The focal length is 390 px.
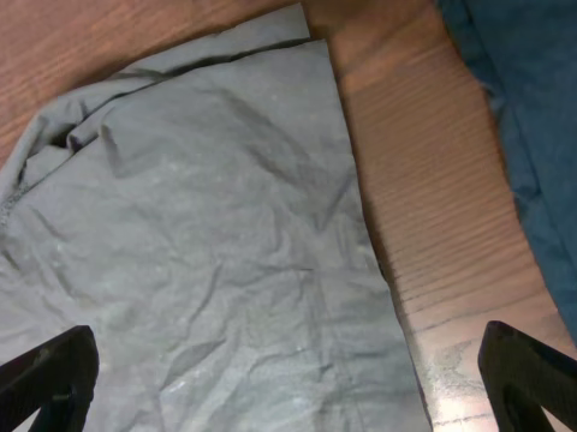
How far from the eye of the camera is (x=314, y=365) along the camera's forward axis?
278 millimetres

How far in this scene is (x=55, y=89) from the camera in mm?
276

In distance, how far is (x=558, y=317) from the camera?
247mm

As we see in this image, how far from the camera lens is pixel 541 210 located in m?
0.236

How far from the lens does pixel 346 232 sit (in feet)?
0.853

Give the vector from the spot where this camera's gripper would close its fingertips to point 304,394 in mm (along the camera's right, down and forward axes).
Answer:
(13, 95, 188)

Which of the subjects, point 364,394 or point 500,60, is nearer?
point 500,60

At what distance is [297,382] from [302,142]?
0.562 ft

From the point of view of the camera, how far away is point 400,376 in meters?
0.270

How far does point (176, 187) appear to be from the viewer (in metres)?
0.274

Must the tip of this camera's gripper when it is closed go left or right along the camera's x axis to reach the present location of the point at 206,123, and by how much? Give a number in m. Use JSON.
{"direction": "left", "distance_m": 0.055}

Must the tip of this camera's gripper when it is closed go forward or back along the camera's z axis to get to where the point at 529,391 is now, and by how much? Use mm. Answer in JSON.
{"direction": "back", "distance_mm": 21}

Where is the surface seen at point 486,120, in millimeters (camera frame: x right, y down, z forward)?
(120, -58, 236)

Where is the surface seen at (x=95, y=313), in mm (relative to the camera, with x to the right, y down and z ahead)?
(-150, 76, 301)

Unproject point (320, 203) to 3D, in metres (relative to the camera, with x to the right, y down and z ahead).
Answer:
(0.021, -0.008, 0.260)

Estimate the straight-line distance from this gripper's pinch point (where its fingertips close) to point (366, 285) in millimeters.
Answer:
177

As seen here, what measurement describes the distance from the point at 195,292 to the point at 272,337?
0.213ft

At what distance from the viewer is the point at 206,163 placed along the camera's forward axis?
0.268 m

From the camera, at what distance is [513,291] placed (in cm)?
24.9

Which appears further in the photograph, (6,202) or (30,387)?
(6,202)

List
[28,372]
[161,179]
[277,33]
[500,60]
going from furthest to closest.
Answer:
1. [161,179]
2. [277,33]
3. [500,60]
4. [28,372]

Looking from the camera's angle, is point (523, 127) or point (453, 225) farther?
point (453, 225)

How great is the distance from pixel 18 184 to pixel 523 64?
354mm

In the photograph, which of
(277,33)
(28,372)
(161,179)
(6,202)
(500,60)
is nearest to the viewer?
(28,372)

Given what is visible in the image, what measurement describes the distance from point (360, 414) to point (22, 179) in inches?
12.05

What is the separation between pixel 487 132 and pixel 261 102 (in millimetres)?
142

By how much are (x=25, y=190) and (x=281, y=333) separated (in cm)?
22.2
